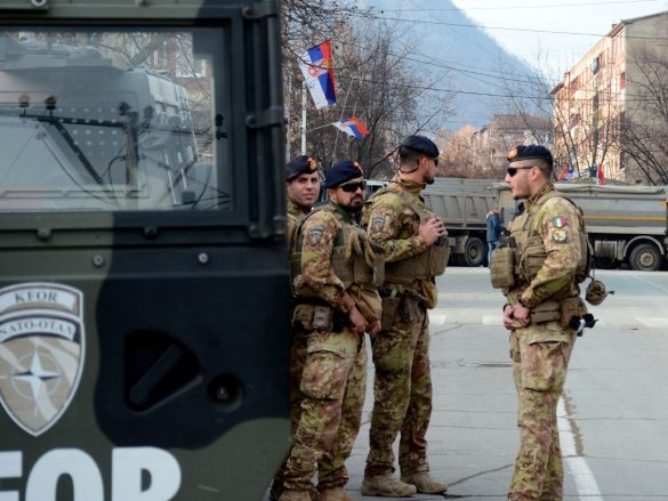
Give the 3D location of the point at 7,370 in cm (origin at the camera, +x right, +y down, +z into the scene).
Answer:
(-98, 36, 398)

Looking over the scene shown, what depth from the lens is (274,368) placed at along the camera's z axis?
417cm

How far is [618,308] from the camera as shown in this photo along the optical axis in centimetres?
2170

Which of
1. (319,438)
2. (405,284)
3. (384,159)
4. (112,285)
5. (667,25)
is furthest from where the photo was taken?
(667,25)

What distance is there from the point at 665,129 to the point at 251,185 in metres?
64.4

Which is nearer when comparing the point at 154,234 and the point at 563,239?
the point at 154,234

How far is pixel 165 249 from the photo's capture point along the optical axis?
13.4 feet

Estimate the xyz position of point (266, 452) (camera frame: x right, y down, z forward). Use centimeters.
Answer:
(-21, 64, 416)

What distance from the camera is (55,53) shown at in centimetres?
418

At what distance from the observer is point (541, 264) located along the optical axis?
249 inches

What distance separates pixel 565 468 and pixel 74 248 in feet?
16.2

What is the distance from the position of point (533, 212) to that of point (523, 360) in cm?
72

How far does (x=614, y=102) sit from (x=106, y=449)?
78.2 meters

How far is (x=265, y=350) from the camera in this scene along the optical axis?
415 cm

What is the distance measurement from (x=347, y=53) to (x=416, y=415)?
41.6 metres

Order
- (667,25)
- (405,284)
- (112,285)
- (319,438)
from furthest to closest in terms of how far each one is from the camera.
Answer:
(667,25) > (405,284) > (319,438) > (112,285)

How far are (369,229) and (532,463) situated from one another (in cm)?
165

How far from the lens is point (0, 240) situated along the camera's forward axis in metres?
3.99

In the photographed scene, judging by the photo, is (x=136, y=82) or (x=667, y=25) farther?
(x=667, y=25)

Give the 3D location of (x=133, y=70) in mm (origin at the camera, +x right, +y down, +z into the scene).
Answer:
(-640, -574, 4216)

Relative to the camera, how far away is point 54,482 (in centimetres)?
400

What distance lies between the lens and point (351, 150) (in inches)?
1896

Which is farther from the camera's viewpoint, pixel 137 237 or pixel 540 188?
pixel 540 188
